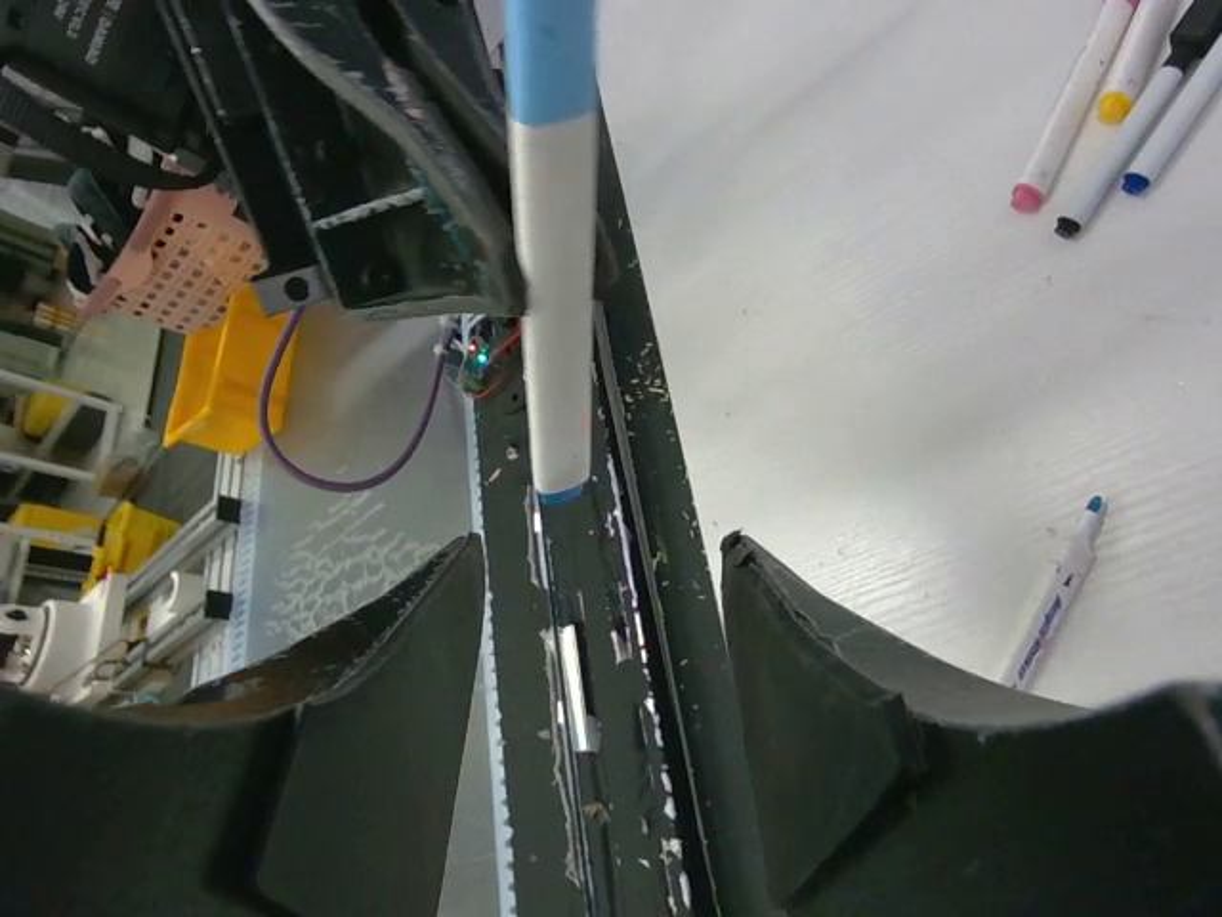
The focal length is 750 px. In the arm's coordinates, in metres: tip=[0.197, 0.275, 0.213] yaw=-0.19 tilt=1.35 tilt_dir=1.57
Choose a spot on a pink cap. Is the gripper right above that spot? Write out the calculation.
Pink cap: pixel (1028, 199)
Spot straight below the gripper: (939, 652)
Offset right in the picture ≈ 0.070 m
Offset up in the picture ≈ 0.181 m
Picture right, in the arm's axes = (cos(yaw), sin(yaw)) = (cos(-0.19), sin(-0.19)) = (0.982, -0.189)
Picture up, in the arm's axes = (-sin(yaw), cos(yaw)) = (0.189, 0.982)
Move = offset right × picture right + offset up × picture up = 0.070 × (0.982, -0.189) + 0.181 × (0.189, 0.982) = (0.103, 0.165) m
Goal = tip + move = (0.197, 0.275) + (0.103, 0.165) = (0.300, 0.440) m
Distance to move = √(0.103² + 0.165²) = 0.195 m
Lined up (within 0.02 m)? 0.195 ≥ 0.02, so no
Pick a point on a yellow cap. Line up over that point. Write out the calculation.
Yellow cap: pixel (1114, 106)
Spot straight below the gripper: (939, 652)
Offset right in the picture ≈ 0.108 m
Offset up in the picture ≈ 0.205 m
Picture right, in the arm's axes = (cos(yaw), sin(yaw)) = (cos(-0.19), sin(-0.19)) = (0.982, -0.189)
Picture up, in the arm's axes = (-sin(yaw), cos(yaw)) = (0.189, 0.982)
Move = offset right × picture right + offset up × picture up = 0.108 × (0.982, -0.189) + 0.205 × (0.189, 0.982) = (0.145, 0.181) m
Goal = tip + move = (0.197, 0.275) + (0.145, 0.181) = (0.342, 0.456) m
Distance to move = √(0.145² + 0.181²) = 0.232 m
Lined up to begin with (within 0.02 m)? 0.232 ≥ 0.02, so no
